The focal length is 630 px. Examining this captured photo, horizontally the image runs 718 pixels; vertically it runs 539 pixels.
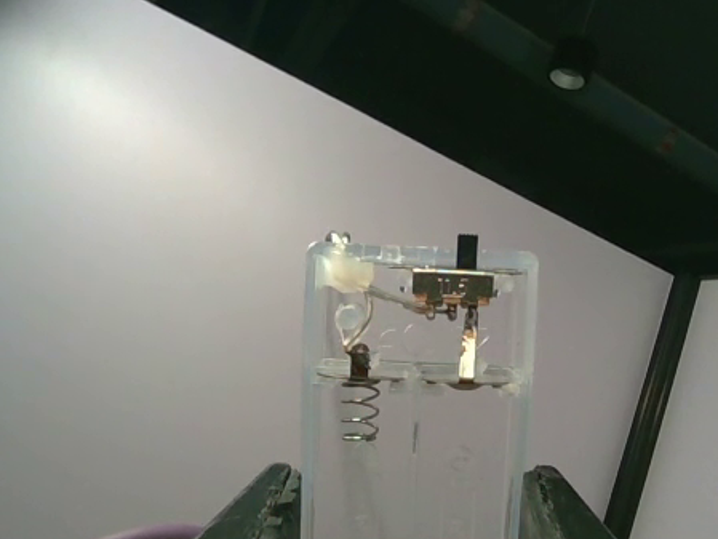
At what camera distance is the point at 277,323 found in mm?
753

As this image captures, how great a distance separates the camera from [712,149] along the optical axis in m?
2.845

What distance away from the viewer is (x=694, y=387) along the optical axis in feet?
2.788

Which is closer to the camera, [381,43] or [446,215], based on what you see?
[446,215]

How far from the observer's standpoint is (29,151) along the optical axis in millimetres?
688

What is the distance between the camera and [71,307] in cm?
69.1

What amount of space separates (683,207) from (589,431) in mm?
2760

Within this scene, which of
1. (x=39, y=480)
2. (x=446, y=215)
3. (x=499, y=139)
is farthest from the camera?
(x=499, y=139)

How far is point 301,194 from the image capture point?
0.770 m

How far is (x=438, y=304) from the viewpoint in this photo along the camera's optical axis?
89 mm

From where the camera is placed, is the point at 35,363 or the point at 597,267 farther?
the point at 597,267

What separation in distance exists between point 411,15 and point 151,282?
227.9cm

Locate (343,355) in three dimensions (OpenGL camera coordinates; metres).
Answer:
(-0.002, -0.012, -0.089)

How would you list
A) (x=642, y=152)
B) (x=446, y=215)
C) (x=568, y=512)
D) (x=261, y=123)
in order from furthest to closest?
(x=642, y=152), (x=446, y=215), (x=261, y=123), (x=568, y=512)

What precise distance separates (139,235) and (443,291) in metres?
0.677

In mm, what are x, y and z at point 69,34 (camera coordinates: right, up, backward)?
(-315, 257, -707)

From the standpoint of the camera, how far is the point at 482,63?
2784mm

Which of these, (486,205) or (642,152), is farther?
(642,152)

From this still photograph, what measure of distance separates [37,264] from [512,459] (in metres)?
0.699

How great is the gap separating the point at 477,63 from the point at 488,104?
28.8 cm

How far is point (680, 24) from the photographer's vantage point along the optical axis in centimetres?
245.3

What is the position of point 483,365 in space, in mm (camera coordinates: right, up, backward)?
(18, -14, -88)
